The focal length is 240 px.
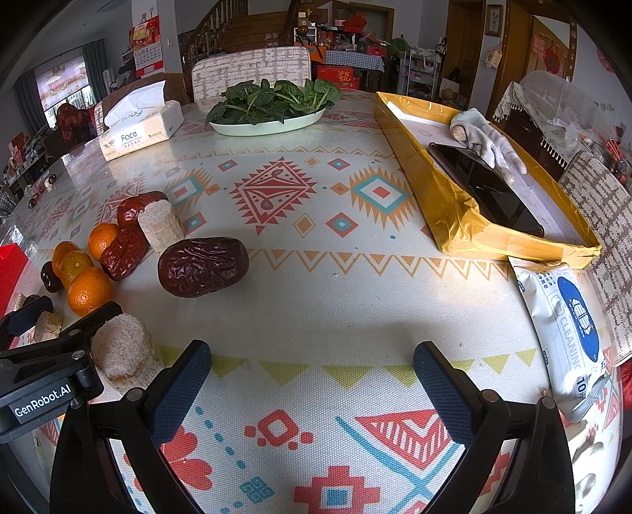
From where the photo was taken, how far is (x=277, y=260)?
14.8cm

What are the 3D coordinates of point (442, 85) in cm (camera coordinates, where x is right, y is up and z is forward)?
(182.2, 260.7, 224.8)

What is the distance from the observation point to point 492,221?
15.6cm

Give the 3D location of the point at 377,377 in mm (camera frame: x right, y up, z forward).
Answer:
(31, -50, 106)

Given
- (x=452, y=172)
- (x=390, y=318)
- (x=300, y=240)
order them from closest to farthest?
1. (x=390, y=318)
2. (x=300, y=240)
3. (x=452, y=172)

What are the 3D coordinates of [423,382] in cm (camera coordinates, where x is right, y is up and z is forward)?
(5.1, -5.0, 9.6)

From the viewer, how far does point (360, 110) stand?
0.344 metres

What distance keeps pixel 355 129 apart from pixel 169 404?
339mm

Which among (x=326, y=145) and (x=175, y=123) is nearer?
(x=326, y=145)

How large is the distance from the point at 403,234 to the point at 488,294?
7.5 cm

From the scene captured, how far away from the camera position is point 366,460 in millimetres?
82

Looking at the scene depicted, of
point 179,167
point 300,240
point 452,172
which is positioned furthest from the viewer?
point 179,167

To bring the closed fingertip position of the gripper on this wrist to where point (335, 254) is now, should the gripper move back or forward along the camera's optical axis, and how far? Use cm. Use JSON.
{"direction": "forward", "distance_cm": 2.2}

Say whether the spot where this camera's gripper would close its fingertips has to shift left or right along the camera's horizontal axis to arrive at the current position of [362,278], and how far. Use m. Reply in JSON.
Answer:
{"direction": "right", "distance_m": 0.028}

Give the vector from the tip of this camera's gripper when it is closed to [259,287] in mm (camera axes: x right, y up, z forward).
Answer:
(-31, 28, 7)

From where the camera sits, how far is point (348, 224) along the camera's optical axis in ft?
0.548

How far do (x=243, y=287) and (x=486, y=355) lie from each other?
0.149 m

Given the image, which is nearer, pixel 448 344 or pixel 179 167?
pixel 448 344

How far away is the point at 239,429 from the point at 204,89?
92.0 centimetres

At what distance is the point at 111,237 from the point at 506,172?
1.372 feet

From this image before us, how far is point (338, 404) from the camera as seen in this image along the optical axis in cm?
9.9

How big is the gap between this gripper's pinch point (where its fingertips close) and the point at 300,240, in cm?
6.5

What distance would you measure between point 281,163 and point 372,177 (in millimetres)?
90

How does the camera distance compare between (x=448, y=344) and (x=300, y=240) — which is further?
(x=300, y=240)

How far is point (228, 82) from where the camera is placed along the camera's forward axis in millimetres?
588

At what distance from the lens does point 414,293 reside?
0.134 metres

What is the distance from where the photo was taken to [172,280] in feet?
0.362
